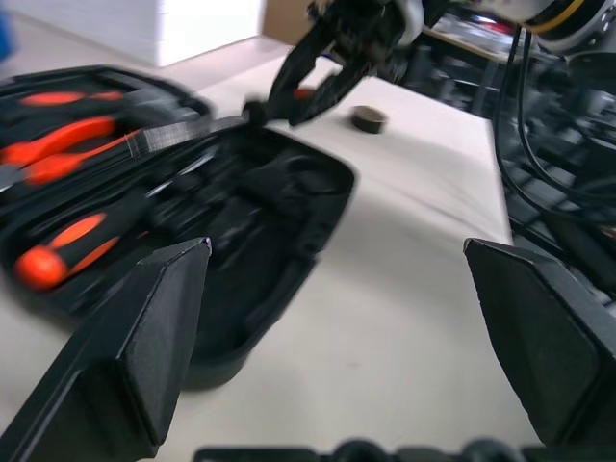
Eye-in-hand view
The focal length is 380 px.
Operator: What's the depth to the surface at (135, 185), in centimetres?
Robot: It's roughly 23.9cm from the lens.
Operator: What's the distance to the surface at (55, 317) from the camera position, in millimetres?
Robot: The camera is 173mm from the surface at (55, 317).
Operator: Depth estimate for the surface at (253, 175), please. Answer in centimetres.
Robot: Its depth is about 28.4cm.
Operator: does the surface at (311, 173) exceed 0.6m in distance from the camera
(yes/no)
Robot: no
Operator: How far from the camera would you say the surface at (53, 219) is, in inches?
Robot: It's about 7.8in away.
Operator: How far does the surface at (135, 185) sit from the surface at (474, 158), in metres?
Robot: About 0.417m, straight-line.
